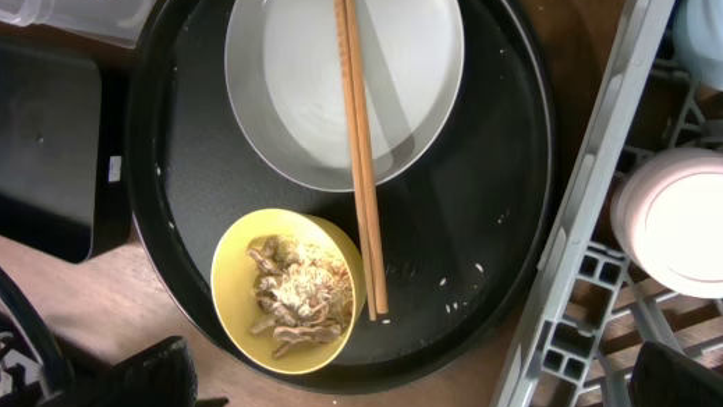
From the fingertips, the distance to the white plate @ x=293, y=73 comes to 30 centimeters.
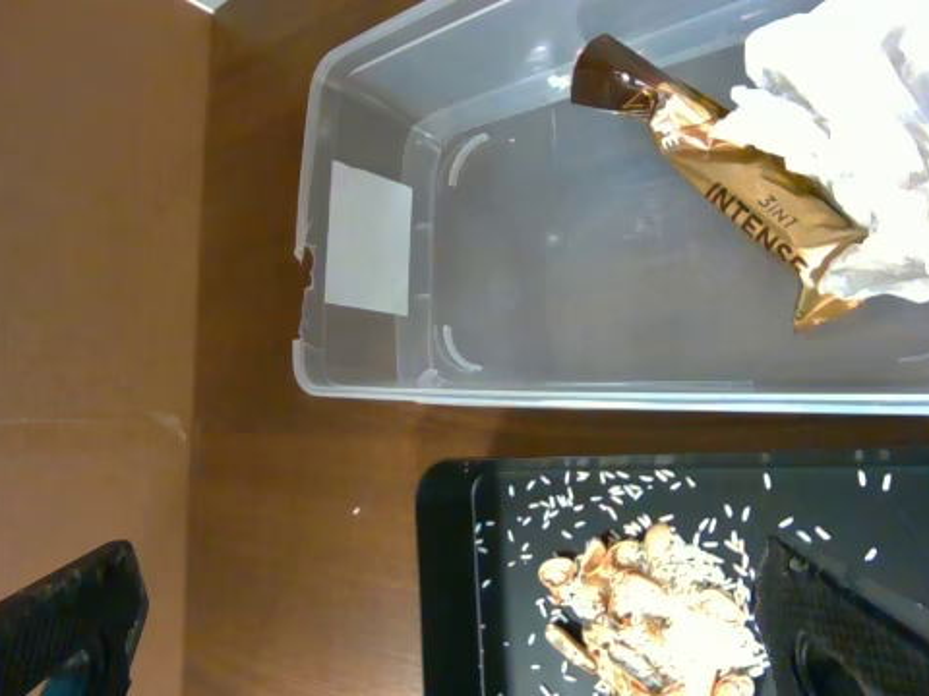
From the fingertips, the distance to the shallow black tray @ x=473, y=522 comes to 28 centimeters.
